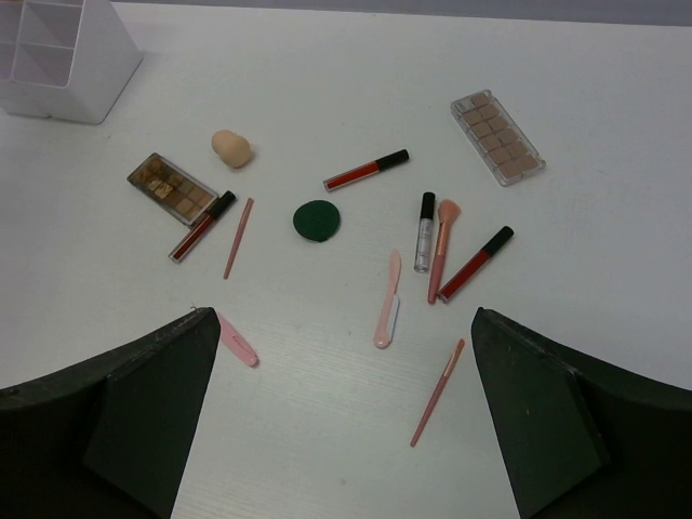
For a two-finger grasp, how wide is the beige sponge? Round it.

4 cm

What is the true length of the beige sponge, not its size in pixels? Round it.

5 cm

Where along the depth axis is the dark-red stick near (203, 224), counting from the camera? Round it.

49 cm

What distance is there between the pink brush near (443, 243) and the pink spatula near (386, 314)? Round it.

9 cm

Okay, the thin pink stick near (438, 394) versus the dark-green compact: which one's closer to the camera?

the thin pink stick

